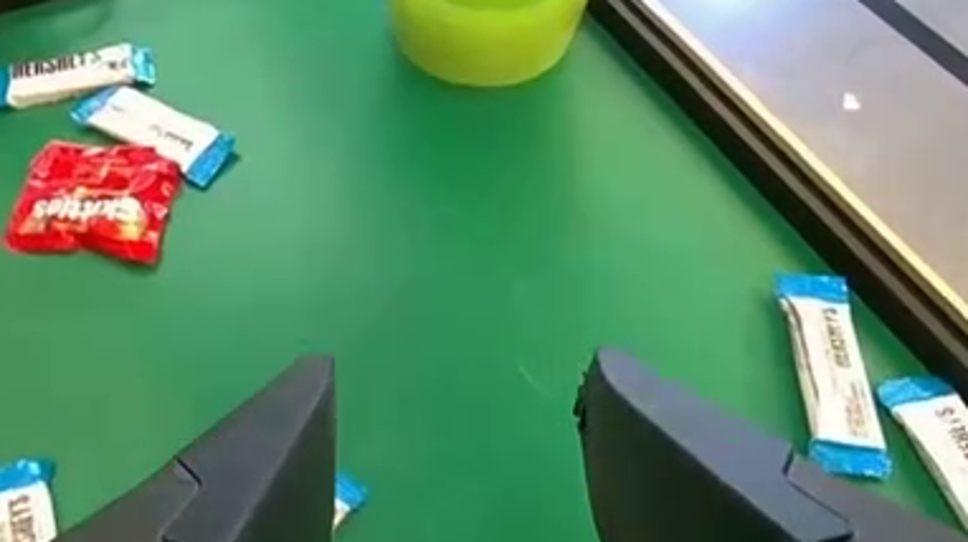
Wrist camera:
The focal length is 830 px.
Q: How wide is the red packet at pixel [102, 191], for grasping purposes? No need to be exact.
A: Around 0.08 m across.
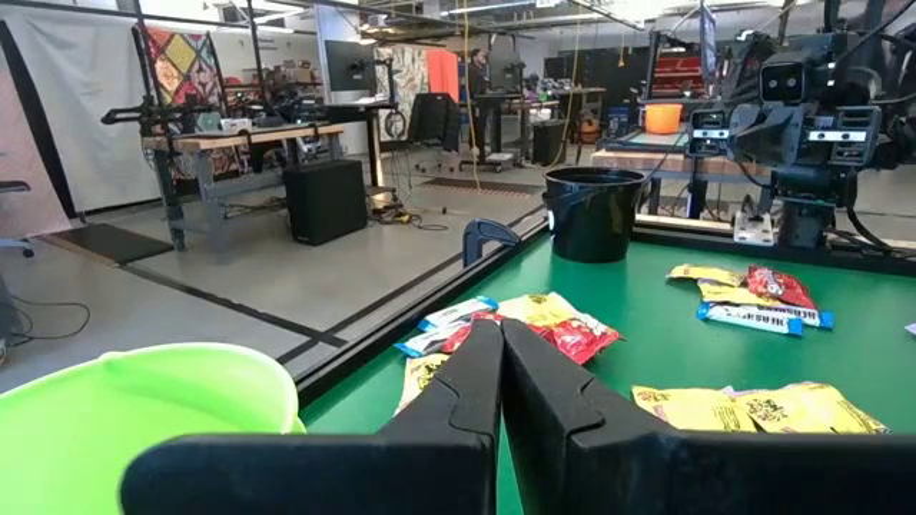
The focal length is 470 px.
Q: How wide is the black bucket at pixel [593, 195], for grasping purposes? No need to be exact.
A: Around 0.12 m across.
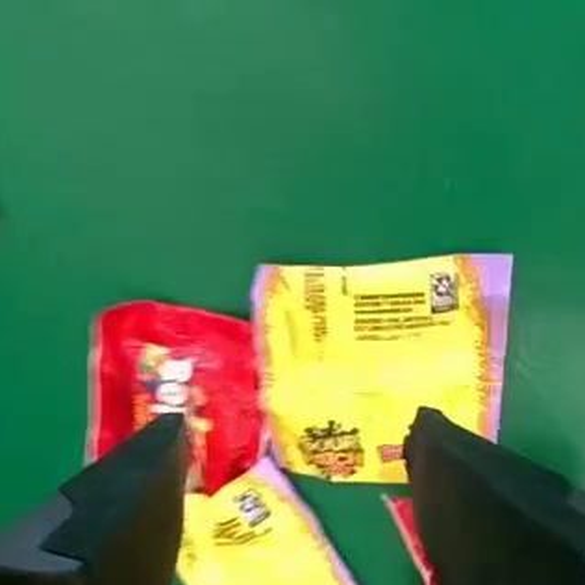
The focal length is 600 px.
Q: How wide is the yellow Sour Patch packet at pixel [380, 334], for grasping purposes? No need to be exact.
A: Around 0.08 m across.
